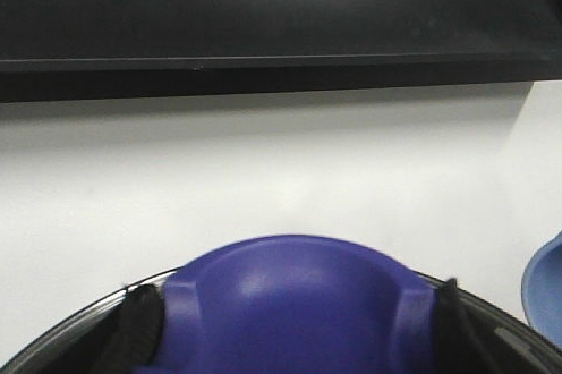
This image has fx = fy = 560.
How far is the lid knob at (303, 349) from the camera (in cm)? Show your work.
Physical span ≈ 5.1 cm
Edges: (159, 349), (432, 349)
Span in the image = 432 - 159 = 273 px
Distance = focal length · physical span / span in the image = 560 · 5.1 / 273 = 10.5 cm
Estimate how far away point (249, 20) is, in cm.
33.3
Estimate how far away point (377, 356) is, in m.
0.110
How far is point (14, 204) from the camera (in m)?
0.360
